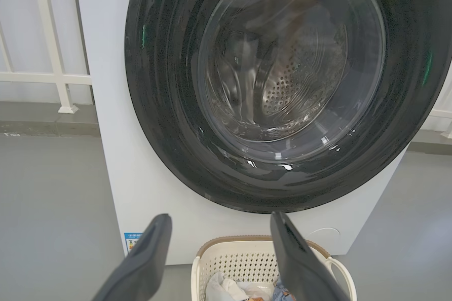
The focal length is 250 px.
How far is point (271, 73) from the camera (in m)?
0.421
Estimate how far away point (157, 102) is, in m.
0.350
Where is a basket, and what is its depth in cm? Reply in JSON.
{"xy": [240, 256], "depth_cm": 55.5}
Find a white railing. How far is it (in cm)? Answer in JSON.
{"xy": [58, 77], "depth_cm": 104.8}
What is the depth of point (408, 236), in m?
0.797
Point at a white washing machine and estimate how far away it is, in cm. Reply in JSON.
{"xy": [265, 95], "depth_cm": 44.3}
